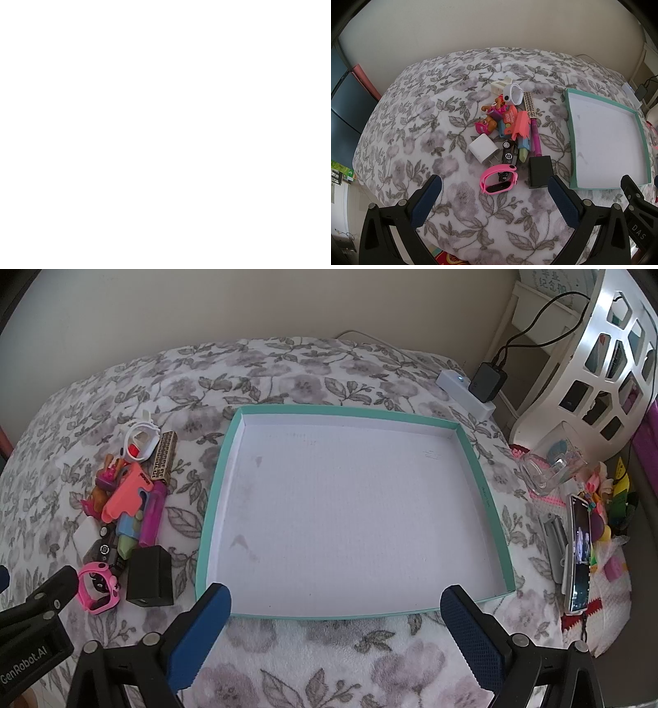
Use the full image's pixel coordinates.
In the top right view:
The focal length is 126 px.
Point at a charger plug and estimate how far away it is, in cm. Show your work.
Pixel: (483, 150)
Opposite edges: (475, 156), (492, 141)
Size in the image = sqrt((492 - 475)^2 + (156 - 141)^2) = 23 px
True size: about 4.2 cm
Depth = focal length * true size / size in the image = 126 * 4.2 / 23 = 23.0 cm
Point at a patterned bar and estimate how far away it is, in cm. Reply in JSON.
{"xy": [530, 105], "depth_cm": 26.6}
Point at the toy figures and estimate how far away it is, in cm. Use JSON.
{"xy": [488, 118], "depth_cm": 24.2}
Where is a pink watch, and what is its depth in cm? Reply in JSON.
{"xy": [498, 179], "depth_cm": 20.1}
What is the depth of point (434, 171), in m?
0.245
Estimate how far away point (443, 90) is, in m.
0.361
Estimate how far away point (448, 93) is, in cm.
33.5
